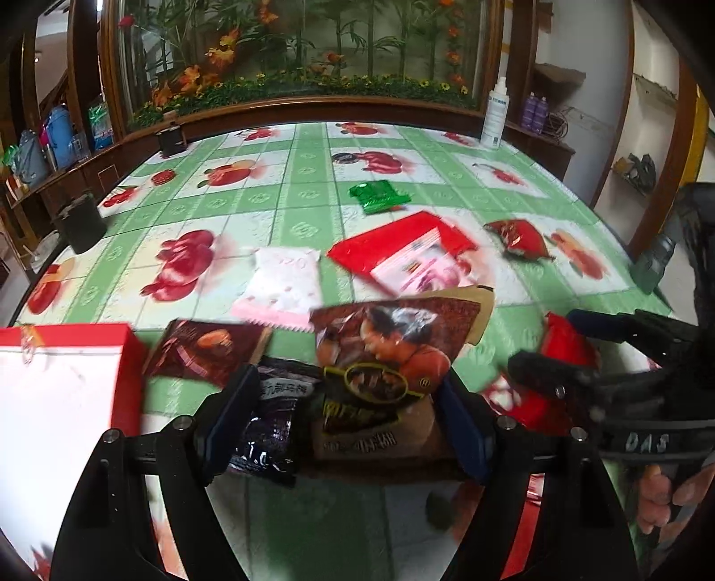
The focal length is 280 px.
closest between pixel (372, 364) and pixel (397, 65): Pixel (372, 364)
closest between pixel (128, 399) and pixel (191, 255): Pixel (128, 399)
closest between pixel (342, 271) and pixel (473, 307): Pixel (473, 307)
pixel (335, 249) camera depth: 7.6 in
